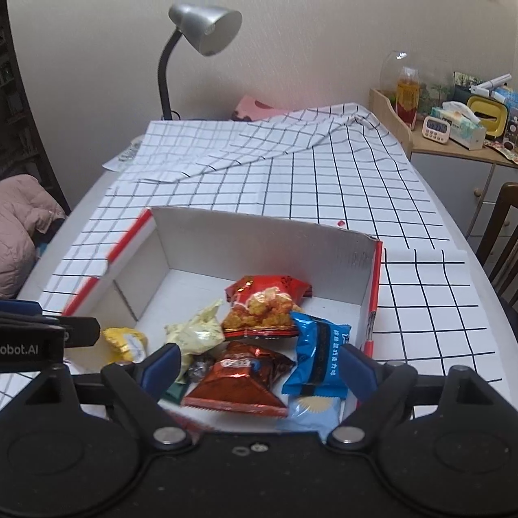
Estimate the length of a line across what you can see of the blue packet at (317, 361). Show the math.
Real span ≈ 7.6 cm
Opposite edges: (314, 396), (323, 318)
Span in the image = √((323 − 314)² + (396 − 318)²) = 79 px
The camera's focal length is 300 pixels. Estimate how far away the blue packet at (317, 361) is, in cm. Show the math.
Depth = focal length × real span / span in the image = 300 × 7.6 / 79 = 28.9 cm
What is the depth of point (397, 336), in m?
0.337
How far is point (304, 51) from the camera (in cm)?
74.8
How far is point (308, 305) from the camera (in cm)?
37.7
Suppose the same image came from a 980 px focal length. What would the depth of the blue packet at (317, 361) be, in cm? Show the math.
Depth = focal length × real span / span in the image = 980 × 7.6 / 79 = 94.3 cm
